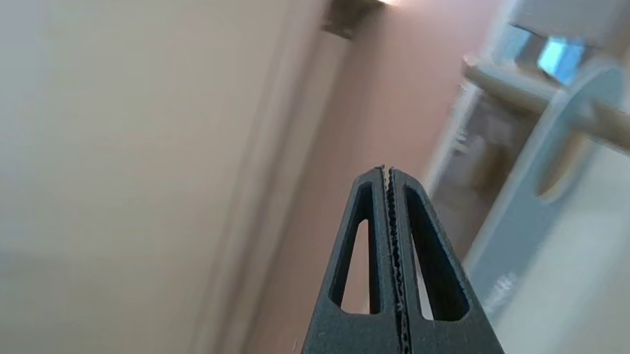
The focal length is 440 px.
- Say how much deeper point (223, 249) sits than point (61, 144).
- approximately 0.128 m
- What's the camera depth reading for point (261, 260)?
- approximately 0.707 m
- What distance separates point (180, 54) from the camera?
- approximately 0.547 m
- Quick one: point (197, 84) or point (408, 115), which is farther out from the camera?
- point (197, 84)
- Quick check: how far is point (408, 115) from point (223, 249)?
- approximately 0.361 m
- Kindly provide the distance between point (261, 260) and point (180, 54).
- approximately 0.330 m
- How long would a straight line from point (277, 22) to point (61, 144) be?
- approximately 0.298 m
